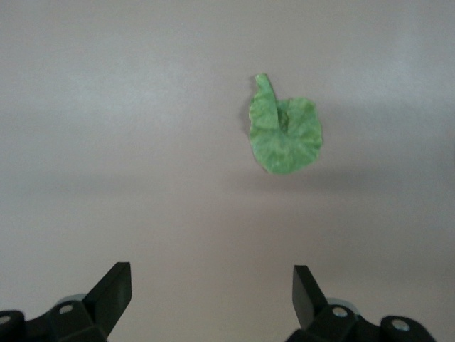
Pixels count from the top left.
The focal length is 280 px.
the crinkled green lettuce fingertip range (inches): 11
